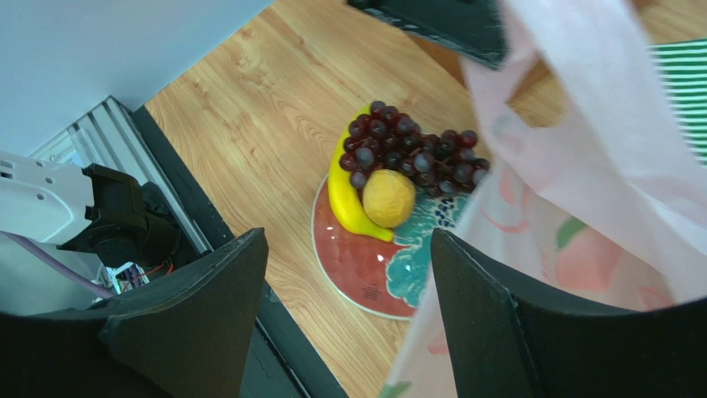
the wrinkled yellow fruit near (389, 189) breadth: 2 inches
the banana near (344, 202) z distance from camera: 16 inches
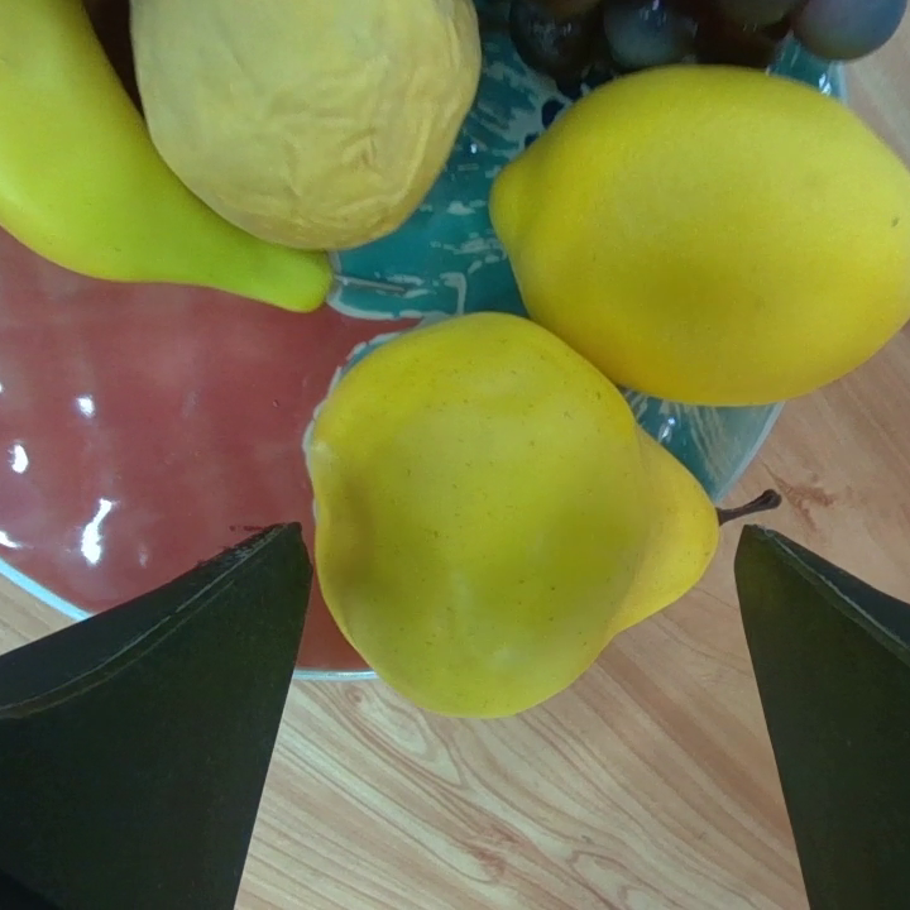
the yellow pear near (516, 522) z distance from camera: 5 inches
